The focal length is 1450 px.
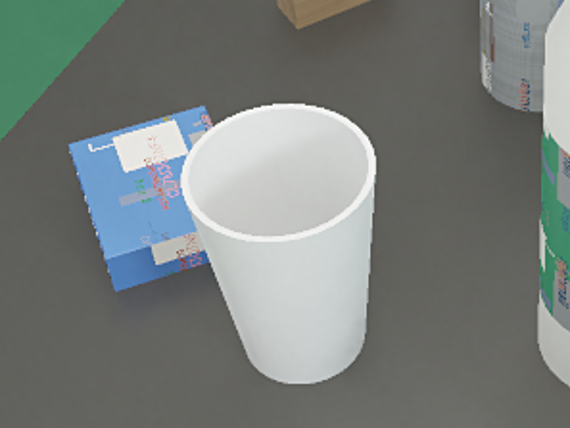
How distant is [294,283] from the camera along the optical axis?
2.057ft

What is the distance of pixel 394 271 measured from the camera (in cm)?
73.5

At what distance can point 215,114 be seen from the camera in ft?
2.723

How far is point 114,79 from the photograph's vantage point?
2.820 feet

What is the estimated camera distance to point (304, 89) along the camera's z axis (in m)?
0.837

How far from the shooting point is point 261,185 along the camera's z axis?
0.683 m

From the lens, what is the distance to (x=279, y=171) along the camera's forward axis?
681 millimetres
